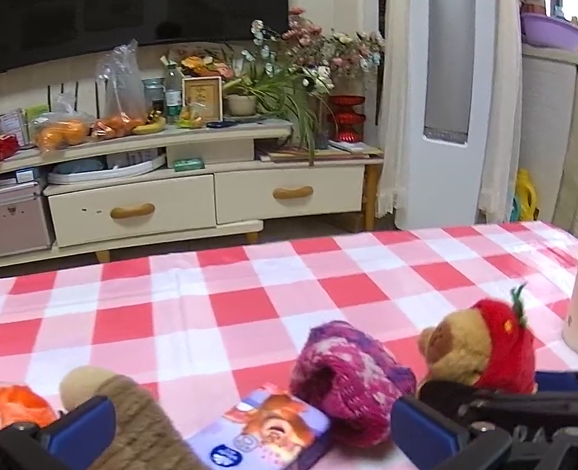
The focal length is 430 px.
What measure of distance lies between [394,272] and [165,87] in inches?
45.56

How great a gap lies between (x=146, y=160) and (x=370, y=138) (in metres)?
0.844

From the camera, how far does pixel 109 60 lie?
3.721ft

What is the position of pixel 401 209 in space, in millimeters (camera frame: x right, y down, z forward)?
(388, -94, 1441)

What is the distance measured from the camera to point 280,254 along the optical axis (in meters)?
0.440

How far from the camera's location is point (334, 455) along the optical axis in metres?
0.209

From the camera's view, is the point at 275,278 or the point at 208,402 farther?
the point at 275,278

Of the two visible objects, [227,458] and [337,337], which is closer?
[227,458]

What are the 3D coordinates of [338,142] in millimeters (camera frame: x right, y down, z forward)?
(174, -327, 1473)

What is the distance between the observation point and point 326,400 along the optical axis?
0.203 metres

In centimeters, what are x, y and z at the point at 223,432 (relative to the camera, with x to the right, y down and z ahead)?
(-3.2, 9.7, 19.2)

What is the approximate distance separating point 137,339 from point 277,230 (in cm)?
112.5

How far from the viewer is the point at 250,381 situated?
262 millimetres

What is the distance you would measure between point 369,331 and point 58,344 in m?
0.243

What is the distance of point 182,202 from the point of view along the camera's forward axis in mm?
1241

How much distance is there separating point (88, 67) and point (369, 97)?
1.029 meters

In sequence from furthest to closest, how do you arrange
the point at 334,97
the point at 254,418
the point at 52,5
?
the point at 334,97, the point at 52,5, the point at 254,418

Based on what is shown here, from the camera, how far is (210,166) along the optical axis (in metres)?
1.265

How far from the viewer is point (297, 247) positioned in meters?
0.457

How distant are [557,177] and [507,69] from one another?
580mm

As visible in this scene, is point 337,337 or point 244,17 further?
point 244,17

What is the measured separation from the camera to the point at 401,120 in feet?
4.387

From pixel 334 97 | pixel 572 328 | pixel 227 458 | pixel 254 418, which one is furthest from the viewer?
pixel 334 97
